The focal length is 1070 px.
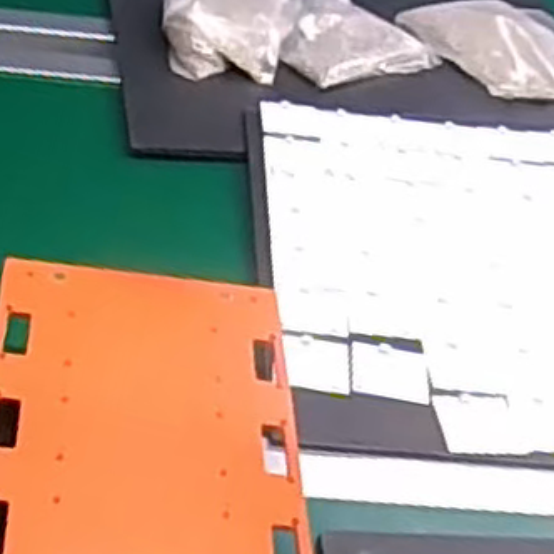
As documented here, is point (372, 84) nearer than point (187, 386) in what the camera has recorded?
No

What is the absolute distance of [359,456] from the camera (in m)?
0.627

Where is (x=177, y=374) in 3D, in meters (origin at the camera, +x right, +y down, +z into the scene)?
(-0.053, 0.052, 0.569)

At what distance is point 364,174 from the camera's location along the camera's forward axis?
843 mm

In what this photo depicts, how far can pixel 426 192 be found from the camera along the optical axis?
837 millimetres

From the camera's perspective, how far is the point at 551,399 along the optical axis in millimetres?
693

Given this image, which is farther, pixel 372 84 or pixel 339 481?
pixel 372 84

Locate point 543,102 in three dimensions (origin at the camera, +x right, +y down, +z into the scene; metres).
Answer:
(0.238, -0.157, 0.977)

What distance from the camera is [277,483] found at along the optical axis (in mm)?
533

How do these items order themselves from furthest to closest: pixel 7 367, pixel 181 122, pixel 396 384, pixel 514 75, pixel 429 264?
1. pixel 514 75
2. pixel 181 122
3. pixel 429 264
4. pixel 396 384
5. pixel 7 367

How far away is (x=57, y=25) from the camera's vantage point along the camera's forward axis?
3.238 ft

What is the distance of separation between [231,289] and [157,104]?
30.8 cm

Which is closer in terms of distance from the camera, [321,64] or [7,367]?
[7,367]

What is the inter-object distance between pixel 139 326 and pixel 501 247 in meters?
0.327

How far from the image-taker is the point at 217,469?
1.738 ft

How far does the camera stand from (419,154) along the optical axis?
2.864 ft

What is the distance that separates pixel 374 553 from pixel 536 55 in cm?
58.9

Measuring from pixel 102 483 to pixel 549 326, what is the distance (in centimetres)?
36.7

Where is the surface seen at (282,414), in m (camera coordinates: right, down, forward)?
(0.003, 0.071, 0.563)

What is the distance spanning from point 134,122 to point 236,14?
0.535 ft

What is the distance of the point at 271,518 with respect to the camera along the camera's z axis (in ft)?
1.693

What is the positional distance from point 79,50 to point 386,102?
0.916 feet

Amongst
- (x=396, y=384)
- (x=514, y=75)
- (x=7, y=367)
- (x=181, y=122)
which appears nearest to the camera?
(x=7, y=367)
